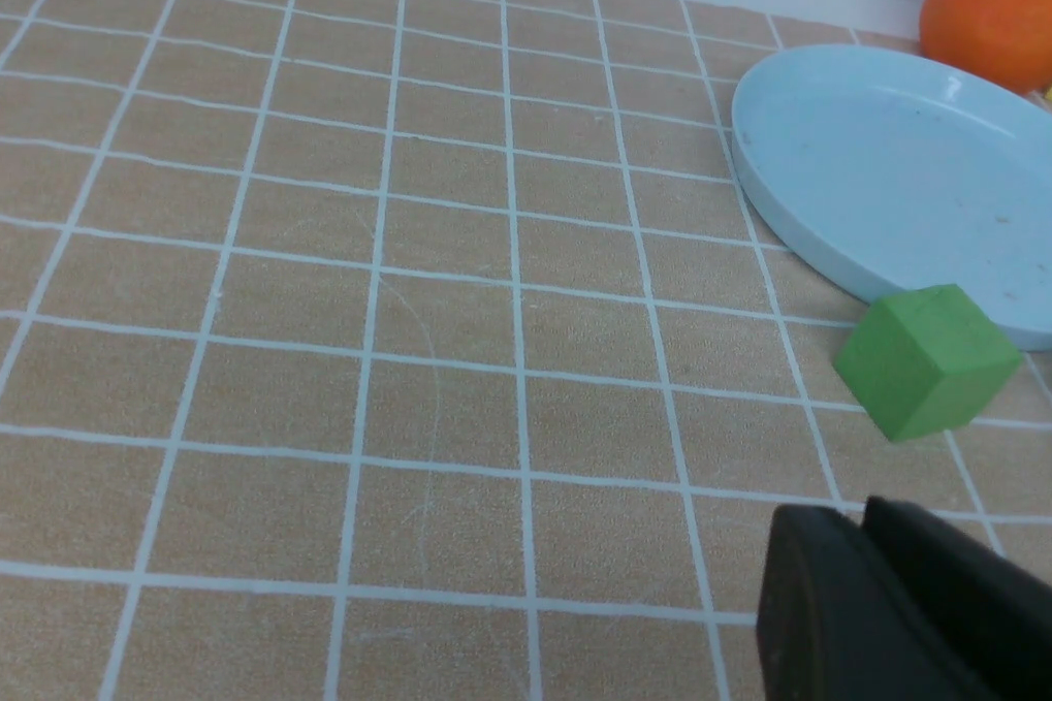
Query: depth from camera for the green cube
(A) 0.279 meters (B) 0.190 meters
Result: (A)
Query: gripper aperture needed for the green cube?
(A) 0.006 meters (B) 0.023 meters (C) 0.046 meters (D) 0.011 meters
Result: (C)
